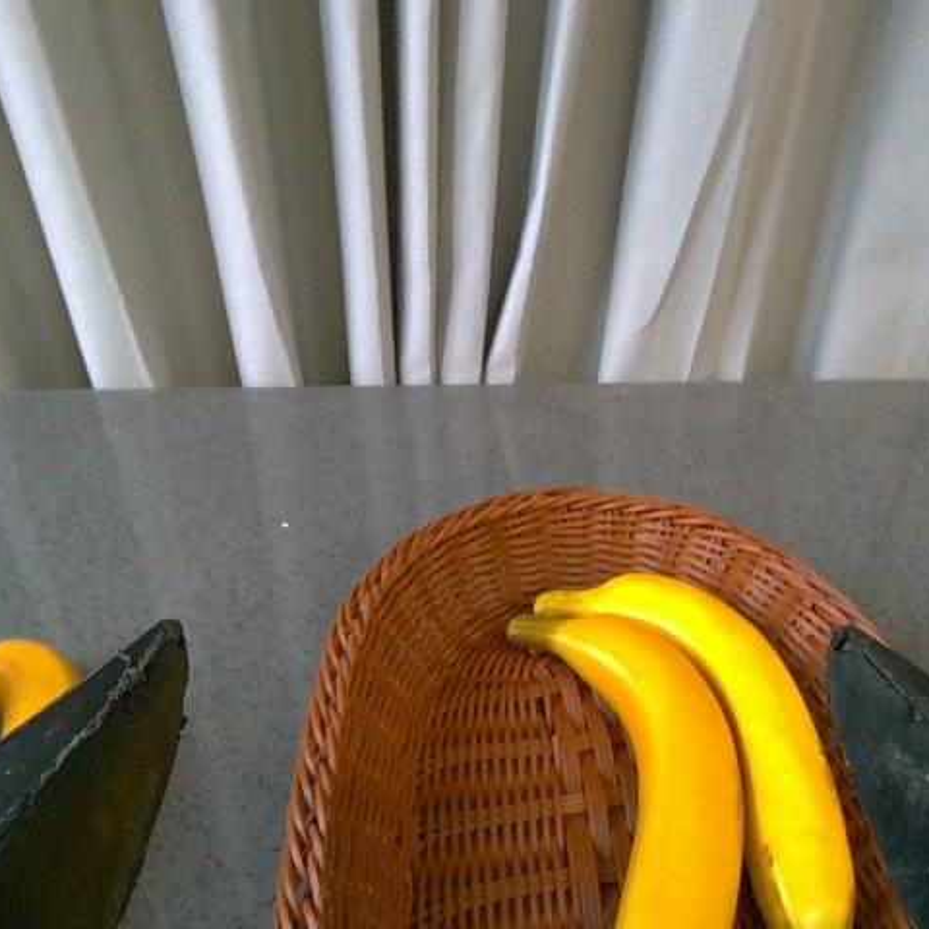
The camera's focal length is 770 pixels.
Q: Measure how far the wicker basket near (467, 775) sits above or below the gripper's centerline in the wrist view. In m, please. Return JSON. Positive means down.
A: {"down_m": 0.212}
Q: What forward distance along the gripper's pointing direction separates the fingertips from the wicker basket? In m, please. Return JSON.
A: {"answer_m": 0.148}
